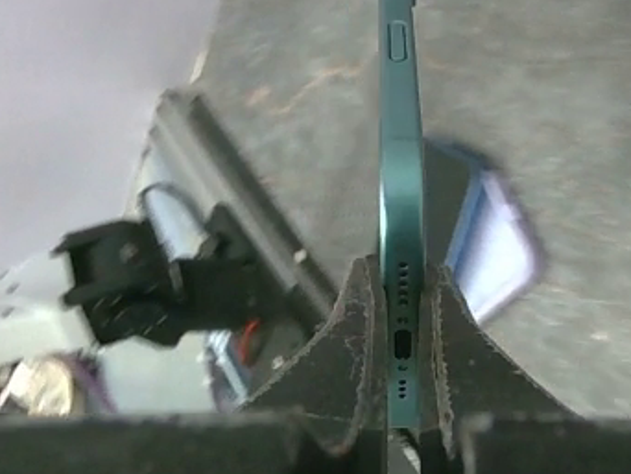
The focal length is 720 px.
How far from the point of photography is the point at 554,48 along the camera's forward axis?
377mm

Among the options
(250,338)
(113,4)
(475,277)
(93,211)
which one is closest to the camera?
(475,277)

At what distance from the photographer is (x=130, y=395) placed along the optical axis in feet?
2.833

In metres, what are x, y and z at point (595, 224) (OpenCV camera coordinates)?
(0.142, -0.006, 0.352)

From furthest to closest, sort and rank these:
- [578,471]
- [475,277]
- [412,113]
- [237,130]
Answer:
[237,130] → [475,277] → [412,113] → [578,471]

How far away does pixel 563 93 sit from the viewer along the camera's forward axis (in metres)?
0.371

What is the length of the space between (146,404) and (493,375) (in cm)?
77.6

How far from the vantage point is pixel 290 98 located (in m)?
0.610

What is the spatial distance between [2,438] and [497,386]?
0.059 m

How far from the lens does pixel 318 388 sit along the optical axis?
8.7cm

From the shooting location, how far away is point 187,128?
784 millimetres

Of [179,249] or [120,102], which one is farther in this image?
[120,102]

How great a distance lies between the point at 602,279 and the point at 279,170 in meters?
0.330

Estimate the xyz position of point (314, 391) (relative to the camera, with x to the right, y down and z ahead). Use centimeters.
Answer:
(0.0, 1.8, 8.6)

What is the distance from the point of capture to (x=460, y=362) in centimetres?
9.2

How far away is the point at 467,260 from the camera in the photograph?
0.415 metres

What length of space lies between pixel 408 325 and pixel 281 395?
0.095 ft

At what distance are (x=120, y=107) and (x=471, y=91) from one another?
514mm

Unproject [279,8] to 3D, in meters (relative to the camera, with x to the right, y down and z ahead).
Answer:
(-0.031, -0.203, 0.637)

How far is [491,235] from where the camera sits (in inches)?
15.82

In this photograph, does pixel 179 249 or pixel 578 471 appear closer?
pixel 578 471

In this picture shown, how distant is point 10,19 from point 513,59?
1.747 ft

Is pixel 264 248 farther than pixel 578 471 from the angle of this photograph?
Yes
